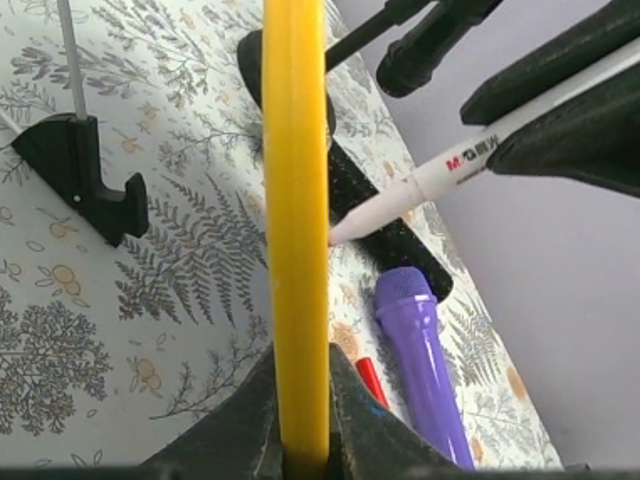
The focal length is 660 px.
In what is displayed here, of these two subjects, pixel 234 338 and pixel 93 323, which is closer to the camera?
pixel 93 323

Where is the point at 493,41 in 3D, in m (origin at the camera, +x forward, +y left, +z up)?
(0.790, -0.204, 0.234)

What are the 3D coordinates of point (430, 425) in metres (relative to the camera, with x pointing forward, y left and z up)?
(0.487, -0.083, -0.139)

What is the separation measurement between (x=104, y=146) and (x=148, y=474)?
1.173ft

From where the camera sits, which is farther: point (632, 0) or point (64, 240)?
point (64, 240)

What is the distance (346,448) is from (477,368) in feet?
1.98

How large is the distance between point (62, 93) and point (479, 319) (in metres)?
0.51

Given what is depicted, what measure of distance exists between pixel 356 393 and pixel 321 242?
0.155ft

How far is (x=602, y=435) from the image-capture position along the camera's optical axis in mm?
757

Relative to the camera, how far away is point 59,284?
30.3cm

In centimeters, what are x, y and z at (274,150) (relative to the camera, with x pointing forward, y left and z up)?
(6.7, 0.5, 0.9)

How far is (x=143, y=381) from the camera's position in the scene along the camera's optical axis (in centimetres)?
31.6

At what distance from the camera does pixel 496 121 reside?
0.18 m

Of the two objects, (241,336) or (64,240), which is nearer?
(64,240)

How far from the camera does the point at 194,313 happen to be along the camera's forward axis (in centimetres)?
36.6

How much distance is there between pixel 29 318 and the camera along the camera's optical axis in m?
0.28

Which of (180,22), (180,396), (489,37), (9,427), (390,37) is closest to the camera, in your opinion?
(9,427)

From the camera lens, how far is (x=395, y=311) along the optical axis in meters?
0.52

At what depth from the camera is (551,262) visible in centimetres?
77.1

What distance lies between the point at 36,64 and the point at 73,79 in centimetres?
7.1

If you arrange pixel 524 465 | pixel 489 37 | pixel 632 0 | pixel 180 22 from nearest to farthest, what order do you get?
1. pixel 632 0
2. pixel 180 22
3. pixel 524 465
4. pixel 489 37

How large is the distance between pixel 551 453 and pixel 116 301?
56.7 centimetres

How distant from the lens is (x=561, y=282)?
76.7cm
